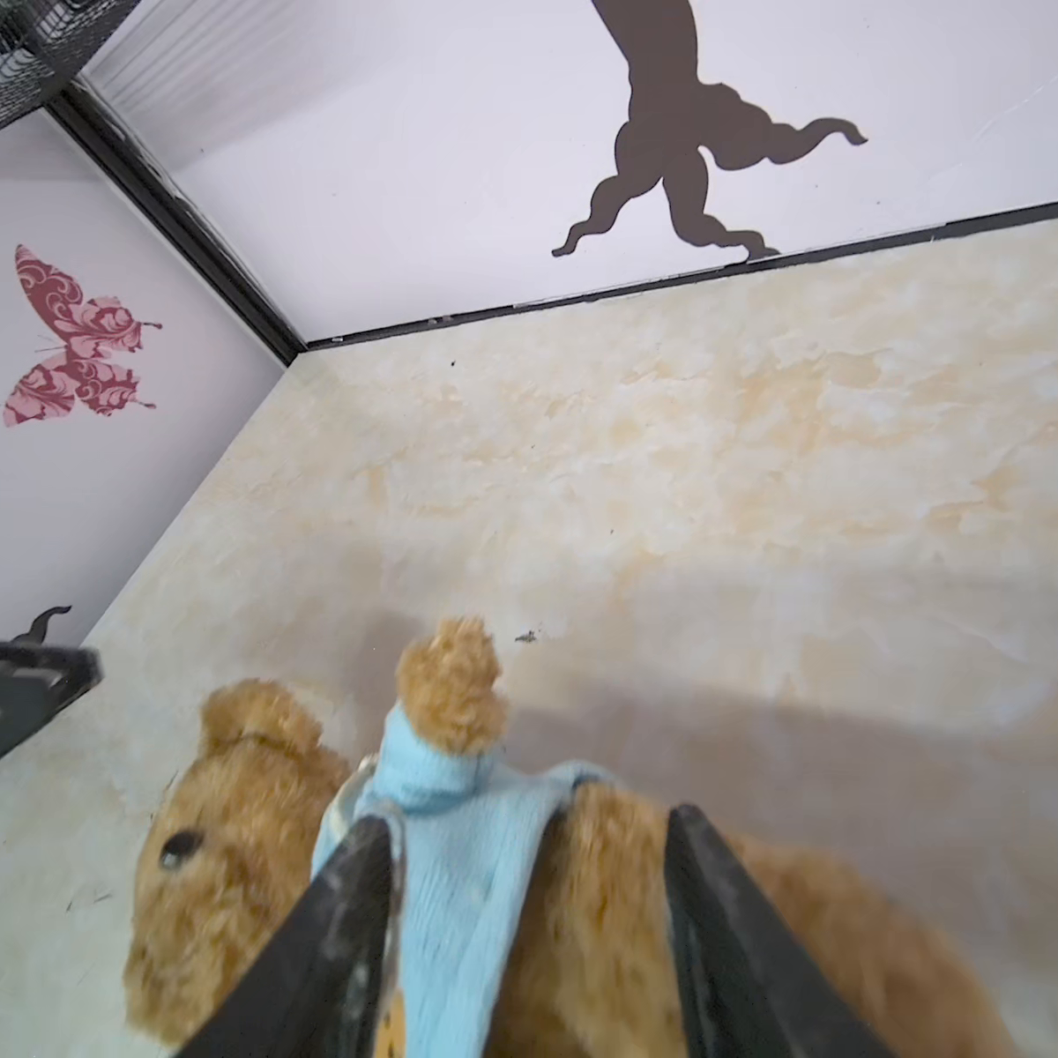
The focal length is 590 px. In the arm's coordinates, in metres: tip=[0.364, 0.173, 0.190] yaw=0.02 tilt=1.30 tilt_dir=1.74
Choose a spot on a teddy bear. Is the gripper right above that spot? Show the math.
Teddy bear: at (270, 791)
Going straight down, the gripper lands at: (759, 1000)
Error right in the image ≈ -0.157 m
Error up in the image ≈ 0.063 m
Image right, in the arm's axes = (cos(yaw), sin(yaw)) = (cos(0.02), sin(0.02)) = (1.000, 0.020)
Image up, in the arm's axes = (-sin(yaw), cos(yaw)) = (-0.020, 1.000)
Move = error right × image right + error up × image up = -0.157 × (1.000, 0.020) + 0.063 × (-0.020, 1.000) = (-0.158, 0.060) m
Target = tip + move = (0.364, 0.173) + (-0.158, 0.060) = (0.206, 0.233) m
Distance to move = √((-0.158)² + 0.060²) = 0.169 m
Lined up (within 0.02 m)? 0.169 ≥ 0.02, so no
